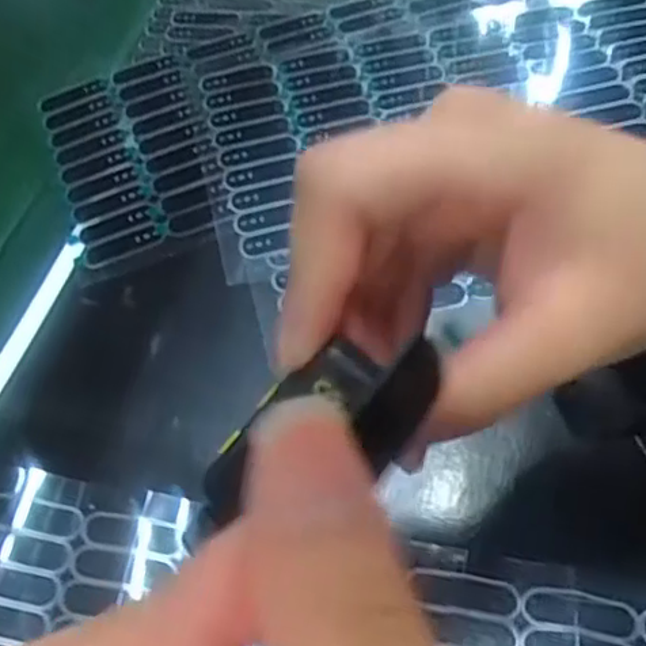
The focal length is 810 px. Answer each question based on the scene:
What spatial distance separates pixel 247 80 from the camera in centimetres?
42.4

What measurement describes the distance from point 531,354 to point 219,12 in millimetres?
365

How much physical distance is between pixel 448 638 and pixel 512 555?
0.040m

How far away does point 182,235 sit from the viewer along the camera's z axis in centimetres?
37.8

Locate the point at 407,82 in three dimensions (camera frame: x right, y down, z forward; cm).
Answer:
(4.3, -12.3, 41.8)

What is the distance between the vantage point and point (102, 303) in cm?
36.3

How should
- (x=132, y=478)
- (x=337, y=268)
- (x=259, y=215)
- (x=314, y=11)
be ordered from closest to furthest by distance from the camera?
(x=337, y=268)
(x=132, y=478)
(x=259, y=215)
(x=314, y=11)

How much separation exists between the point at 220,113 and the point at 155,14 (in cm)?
10.0

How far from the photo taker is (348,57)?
1.418 feet

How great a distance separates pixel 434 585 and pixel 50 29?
83.6cm

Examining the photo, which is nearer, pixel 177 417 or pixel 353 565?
pixel 353 565

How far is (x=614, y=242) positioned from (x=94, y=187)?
11.59 inches

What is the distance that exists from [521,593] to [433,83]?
253 millimetres

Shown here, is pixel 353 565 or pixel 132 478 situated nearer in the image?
pixel 353 565

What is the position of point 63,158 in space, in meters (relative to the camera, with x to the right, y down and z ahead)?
(-0.133, -0.084, 0.406)

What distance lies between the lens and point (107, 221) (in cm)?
38.5

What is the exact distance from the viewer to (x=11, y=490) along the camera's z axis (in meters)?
0.311

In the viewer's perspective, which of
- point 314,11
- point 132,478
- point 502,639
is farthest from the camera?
point 314,11

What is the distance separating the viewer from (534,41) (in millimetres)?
432

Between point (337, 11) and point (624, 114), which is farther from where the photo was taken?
point (337, 11)

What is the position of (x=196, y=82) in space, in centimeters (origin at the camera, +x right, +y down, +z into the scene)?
(-6.8, -12.8, 42.6)

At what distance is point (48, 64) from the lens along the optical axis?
3.073 ft

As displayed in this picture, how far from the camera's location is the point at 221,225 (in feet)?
1.246
